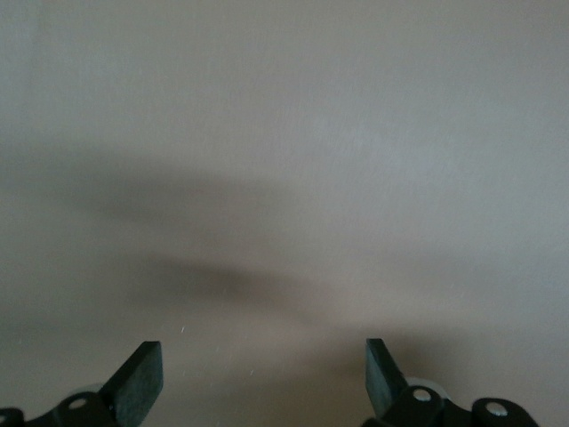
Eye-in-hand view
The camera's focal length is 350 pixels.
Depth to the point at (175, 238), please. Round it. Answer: 25 cm
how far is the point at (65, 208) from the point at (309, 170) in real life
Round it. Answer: 18 cm
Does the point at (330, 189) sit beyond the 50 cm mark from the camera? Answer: no
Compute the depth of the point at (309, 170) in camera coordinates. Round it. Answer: 25 cm
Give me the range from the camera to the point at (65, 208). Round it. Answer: 24 cm
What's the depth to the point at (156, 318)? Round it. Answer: 26 cm
